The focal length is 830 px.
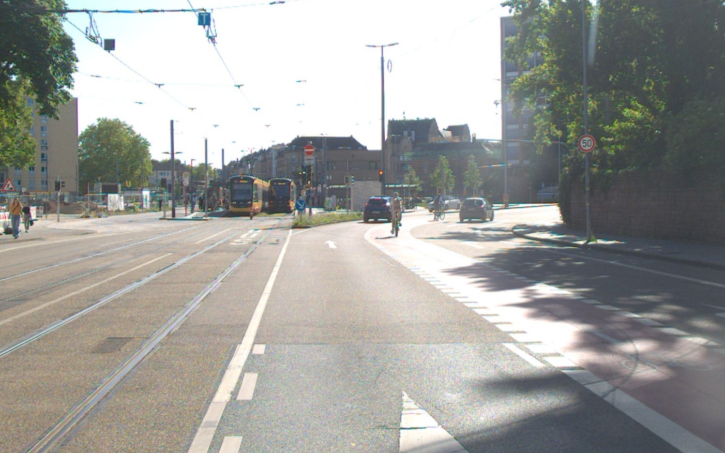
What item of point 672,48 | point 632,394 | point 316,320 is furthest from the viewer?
point 672,48

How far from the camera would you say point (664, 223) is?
2886 cm

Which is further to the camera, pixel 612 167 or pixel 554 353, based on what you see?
pixel 612 167

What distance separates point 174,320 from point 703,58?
2711cm

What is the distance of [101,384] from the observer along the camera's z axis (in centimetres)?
714

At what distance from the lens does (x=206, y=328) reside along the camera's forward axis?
1021cm

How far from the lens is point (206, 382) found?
23.5 feet

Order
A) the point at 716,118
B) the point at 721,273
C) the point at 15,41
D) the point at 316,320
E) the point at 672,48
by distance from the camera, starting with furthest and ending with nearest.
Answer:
the point at 672,48, the point at 15,41, the point at 716,118, the point at 721,273, the point at 316,320

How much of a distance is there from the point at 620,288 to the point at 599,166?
986 inches

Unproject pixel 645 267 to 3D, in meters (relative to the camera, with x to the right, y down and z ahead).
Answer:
(6.49, 0.90, 19.17)

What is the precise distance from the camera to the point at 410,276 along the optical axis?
17.3 meters

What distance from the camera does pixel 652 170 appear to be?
2959 centimetres

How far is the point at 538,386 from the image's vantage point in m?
7.00

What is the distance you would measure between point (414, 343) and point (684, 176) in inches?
808

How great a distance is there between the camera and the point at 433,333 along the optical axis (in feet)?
32.0

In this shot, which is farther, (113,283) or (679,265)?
(679,265)

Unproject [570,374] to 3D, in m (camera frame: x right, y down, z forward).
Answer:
(1.85, 1.25, 7.46)

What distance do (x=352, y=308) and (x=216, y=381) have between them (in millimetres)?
4948

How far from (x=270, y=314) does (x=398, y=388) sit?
4696 mm

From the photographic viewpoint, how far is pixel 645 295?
13636 millimetres

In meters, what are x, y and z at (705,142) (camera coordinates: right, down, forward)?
(10.59, -2.48, 25.67)

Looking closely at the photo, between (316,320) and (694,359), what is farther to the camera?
(316,320)

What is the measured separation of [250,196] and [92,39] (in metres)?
52.3
